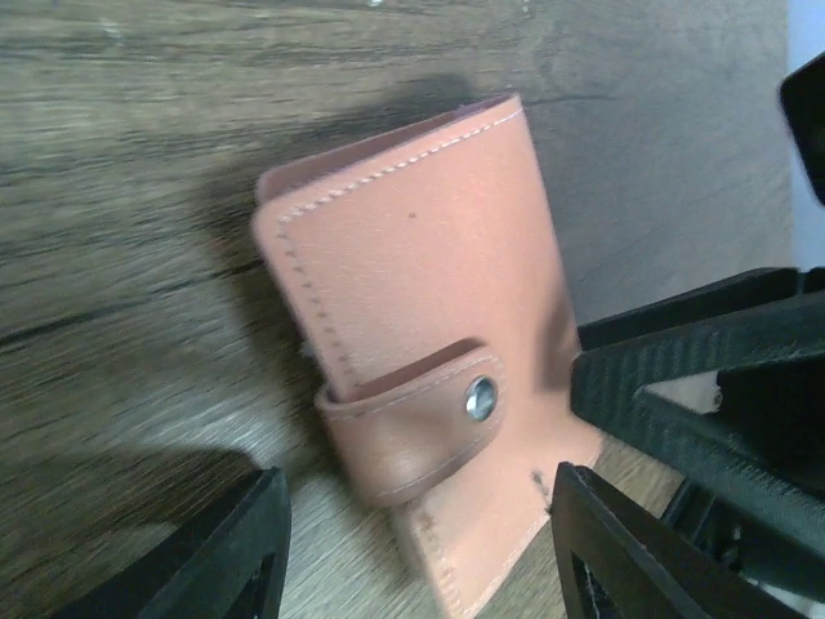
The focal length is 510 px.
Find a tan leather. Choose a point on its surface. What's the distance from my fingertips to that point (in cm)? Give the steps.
Where the fingertips would meet: at (420, 498), depth ≈ 9.5 cm
Tan leather: at (405, 239), depth ≈ 9.6 cm
Ahead = object depth - fingertip depth = 9.6 - 9.5 = 0.1 cm
Right of the fingertips ≈ -0.3 cm
Down from the fingertips ≈ -4.9 cm
Total distance = sqrt(ahead^2 + right^2 + down^2) = sqrt(0.1^2 + (-0.3)^2 + (-4.9)^2) = 4.9 cm
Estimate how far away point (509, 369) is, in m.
0.12
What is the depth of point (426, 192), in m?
0.10
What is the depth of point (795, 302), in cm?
10.4
